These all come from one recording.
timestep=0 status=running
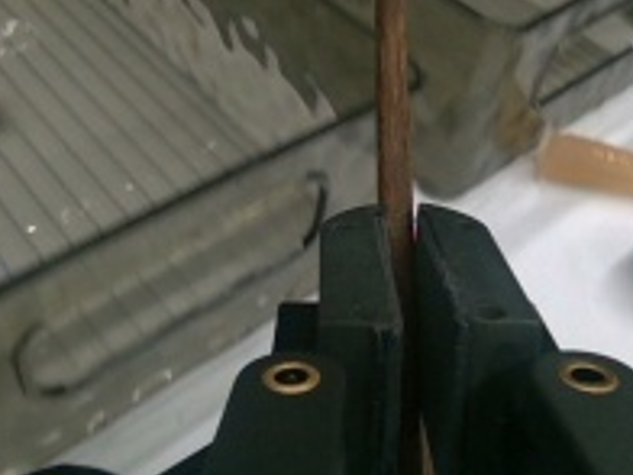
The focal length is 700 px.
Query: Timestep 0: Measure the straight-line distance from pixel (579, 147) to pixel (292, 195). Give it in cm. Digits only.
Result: 14.5
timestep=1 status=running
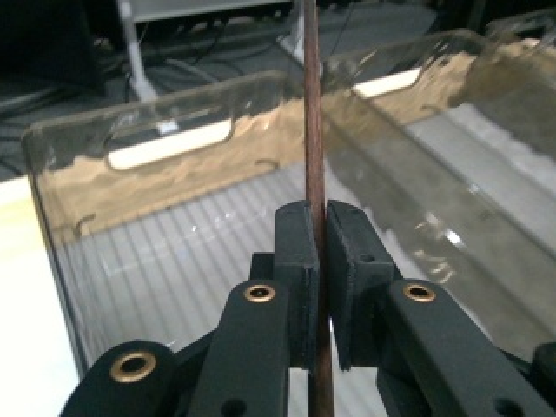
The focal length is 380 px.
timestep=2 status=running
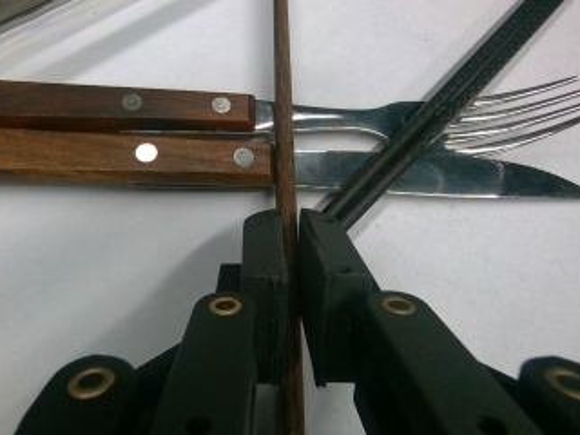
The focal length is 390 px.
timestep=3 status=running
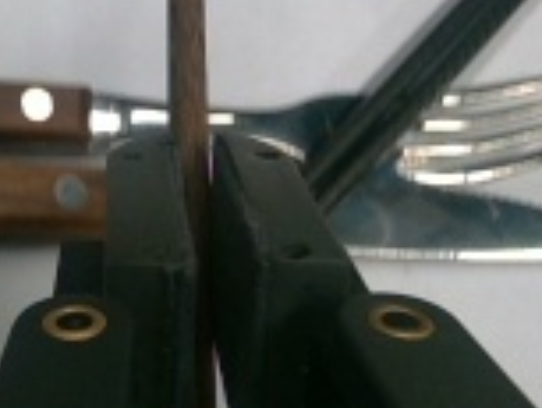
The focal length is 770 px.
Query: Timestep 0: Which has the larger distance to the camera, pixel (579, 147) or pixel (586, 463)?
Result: pixel (579, 147)
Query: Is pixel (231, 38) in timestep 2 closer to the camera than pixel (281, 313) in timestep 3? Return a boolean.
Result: false
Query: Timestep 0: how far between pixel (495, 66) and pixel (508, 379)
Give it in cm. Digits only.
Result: 15.7
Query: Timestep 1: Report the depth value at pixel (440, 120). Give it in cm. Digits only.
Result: 35.6
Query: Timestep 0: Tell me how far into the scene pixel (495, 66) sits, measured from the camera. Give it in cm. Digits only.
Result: 21.3
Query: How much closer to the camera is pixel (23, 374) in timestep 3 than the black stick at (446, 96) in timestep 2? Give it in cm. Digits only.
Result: 8.2
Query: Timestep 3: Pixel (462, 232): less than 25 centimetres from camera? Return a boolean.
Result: true
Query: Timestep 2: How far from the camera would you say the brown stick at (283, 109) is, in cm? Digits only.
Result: 12.9
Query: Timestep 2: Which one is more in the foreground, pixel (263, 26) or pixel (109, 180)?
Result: pixel (109, 180)
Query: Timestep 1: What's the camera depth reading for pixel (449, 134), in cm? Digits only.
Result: 34.3
